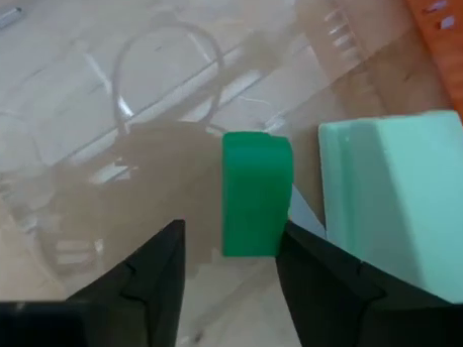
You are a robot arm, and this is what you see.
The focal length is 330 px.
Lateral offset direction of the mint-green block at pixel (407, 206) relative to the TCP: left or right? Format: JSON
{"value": "right"}

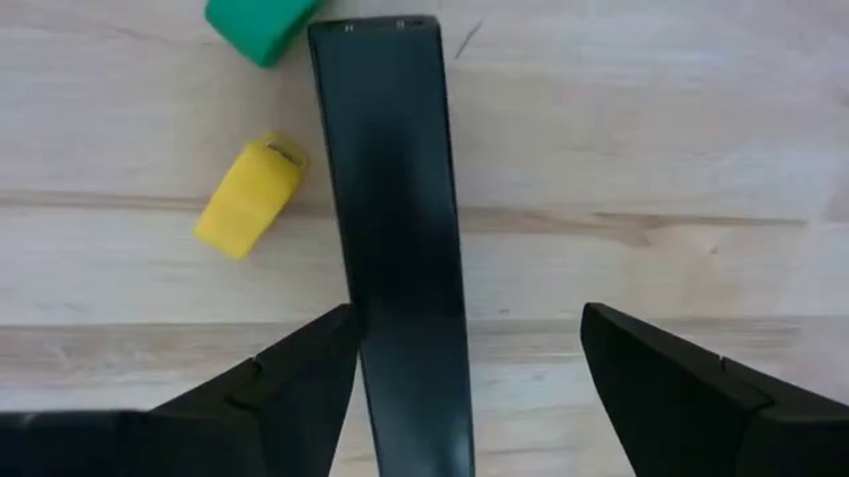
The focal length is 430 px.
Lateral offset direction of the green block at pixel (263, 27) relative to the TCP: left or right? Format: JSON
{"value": "left"}

